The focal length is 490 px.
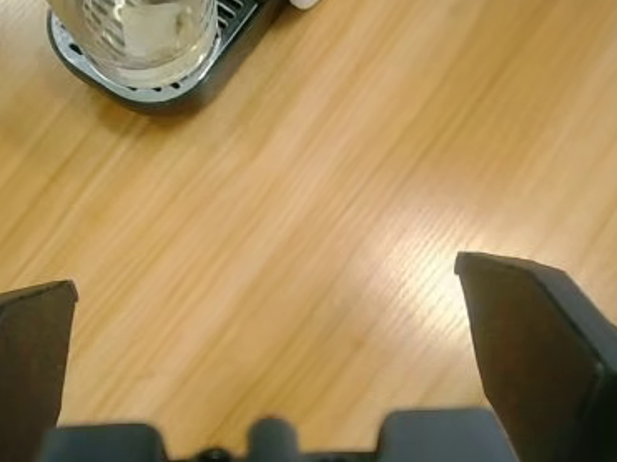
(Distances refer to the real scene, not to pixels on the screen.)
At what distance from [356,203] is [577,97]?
4.95 inches

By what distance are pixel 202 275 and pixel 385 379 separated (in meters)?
0.100

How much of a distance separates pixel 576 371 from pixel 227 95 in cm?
22.1

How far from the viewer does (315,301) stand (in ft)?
0.772

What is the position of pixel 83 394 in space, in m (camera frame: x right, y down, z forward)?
(-0.104, 0.075, 0.213)

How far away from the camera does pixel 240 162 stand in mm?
253

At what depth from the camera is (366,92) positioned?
0.269 m

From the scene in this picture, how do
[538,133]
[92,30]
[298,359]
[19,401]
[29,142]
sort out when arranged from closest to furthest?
1. [19,401]
2. [92,30]
3. [298,359]
4. [29,142]
5. [538,133]

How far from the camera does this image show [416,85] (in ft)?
0.893

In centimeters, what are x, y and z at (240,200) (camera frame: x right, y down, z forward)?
(-3.4, -1.5, 24.7)

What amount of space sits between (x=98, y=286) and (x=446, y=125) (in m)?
0.189

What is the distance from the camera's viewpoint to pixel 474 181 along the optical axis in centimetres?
25.9

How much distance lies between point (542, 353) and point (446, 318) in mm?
153

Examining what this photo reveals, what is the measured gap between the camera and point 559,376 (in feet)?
0.272

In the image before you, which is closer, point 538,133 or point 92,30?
point 92,30

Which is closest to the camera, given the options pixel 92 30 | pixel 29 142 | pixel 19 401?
pixel 19 401

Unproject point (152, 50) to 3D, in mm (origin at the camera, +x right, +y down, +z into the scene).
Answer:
(-63, -71, 207)

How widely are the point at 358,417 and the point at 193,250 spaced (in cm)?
11.2

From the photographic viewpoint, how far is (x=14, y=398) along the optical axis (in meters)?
0.083

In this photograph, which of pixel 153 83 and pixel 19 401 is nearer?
pixel 19 401

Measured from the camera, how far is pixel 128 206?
24.2 centimetres

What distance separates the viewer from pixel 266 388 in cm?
22.1

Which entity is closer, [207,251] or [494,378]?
[494,378]
